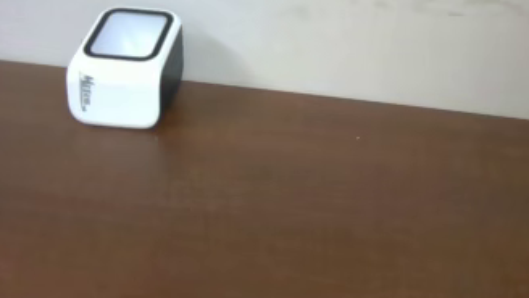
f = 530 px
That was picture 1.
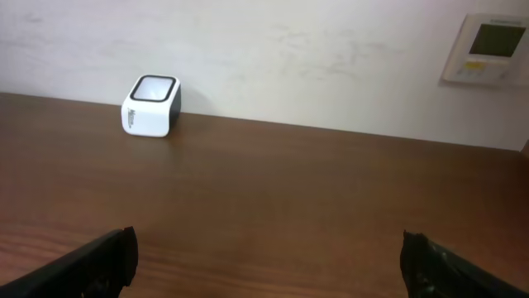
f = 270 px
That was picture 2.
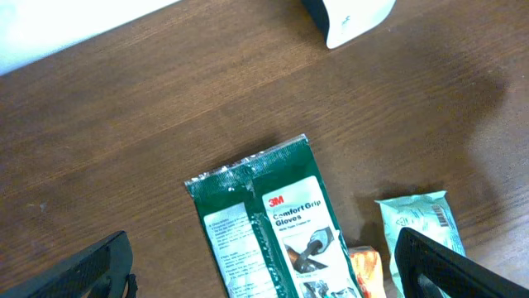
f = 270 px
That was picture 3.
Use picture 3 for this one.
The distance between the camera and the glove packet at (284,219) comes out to 27.2 centimeters.
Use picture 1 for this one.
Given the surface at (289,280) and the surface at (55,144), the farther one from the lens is the surface at (55,144).
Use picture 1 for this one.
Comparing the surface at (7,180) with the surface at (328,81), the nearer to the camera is the surface at (7,180).
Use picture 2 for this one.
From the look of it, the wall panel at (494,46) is 51.3 centimeters from the camera.
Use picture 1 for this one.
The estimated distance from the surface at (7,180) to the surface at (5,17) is 30.2 centimeters.
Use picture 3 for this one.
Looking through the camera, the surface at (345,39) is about 32.3 centimeters away.
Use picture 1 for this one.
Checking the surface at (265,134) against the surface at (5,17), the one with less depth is the surface at (265,134).
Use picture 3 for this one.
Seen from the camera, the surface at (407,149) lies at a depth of 31.2 centimeters.
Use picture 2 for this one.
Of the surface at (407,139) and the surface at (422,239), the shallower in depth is the surface at (422,239).
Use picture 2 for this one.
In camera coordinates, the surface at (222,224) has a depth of 33.8 centimeters.
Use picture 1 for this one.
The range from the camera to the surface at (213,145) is 52.0 centimeters.
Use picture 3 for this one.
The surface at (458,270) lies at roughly 6.5 centimeters from the camera.
